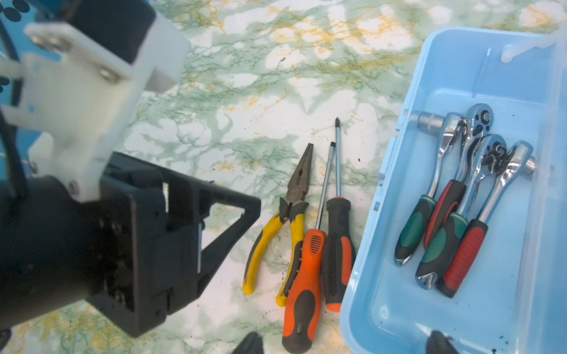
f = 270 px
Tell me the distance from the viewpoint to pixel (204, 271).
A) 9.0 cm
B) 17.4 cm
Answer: B)
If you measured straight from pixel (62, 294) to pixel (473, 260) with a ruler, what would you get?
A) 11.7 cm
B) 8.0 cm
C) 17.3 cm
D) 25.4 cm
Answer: D)
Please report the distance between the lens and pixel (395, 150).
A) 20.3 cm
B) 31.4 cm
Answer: A)
